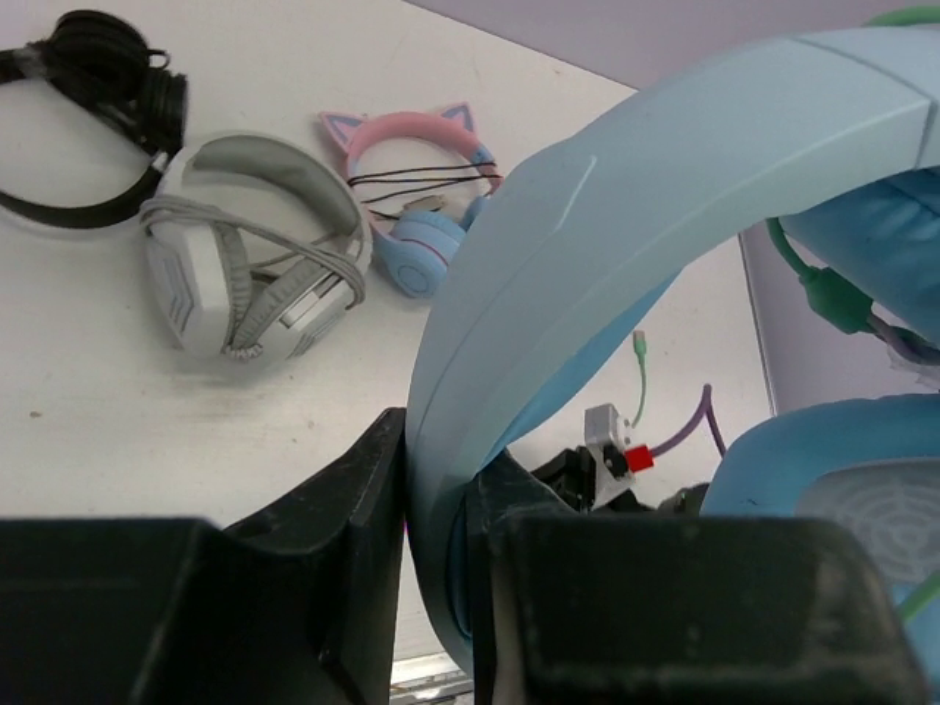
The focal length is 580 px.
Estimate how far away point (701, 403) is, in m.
0.74
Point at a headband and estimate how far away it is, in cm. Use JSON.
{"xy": [448, 128], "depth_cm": 61.6}
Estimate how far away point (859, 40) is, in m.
0.08
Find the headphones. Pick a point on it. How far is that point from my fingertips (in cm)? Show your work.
Where the fingertips would meet: pixel (438, 423), depth ≈ 14.9 cm
Headphones: pixel (232, 309), depth ≈ 41.5 cm
Forward = object depth - fingertip depth = 41.5 - 14.9 = 26.6 cm
Right of the fingertips ≈ -15.8 cm
Down from the fingertips ≈ -5.2 cm
Distance = √(forward² + right² + down²) = √(26.6² + (-15.8)² + (-5.2)²) = 31.4 cm
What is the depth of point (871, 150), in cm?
7.4
